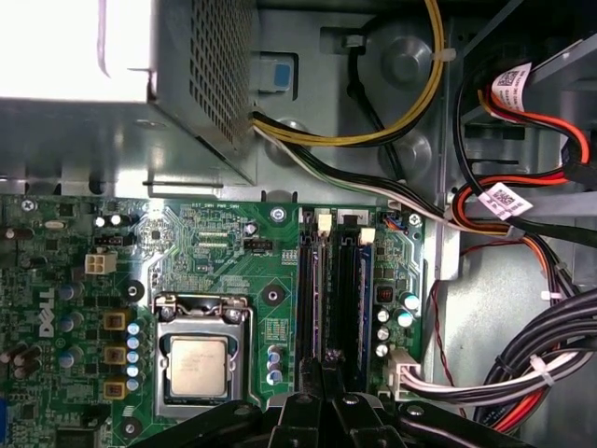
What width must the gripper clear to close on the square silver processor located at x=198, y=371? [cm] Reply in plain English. 3.0 cm wide.
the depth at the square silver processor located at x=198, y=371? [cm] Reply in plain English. Roughly 19.3 cm.
